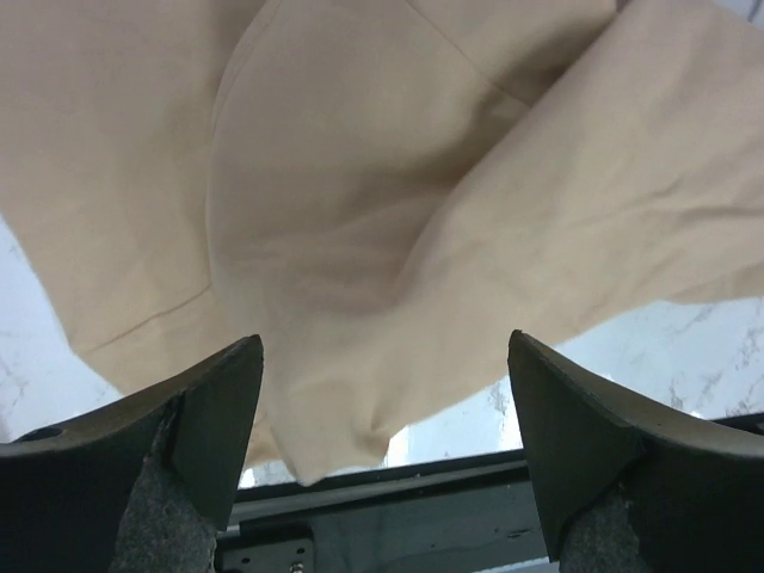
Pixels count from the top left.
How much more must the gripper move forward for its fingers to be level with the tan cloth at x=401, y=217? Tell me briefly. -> 77 mm forward.
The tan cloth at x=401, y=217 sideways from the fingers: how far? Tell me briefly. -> 8 mm to the right, roughly.
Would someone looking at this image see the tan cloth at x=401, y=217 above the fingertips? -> Yes.
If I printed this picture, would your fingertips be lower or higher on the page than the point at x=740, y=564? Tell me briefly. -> In the picture, the fingertips appear higher than the point at x=740, y=564.
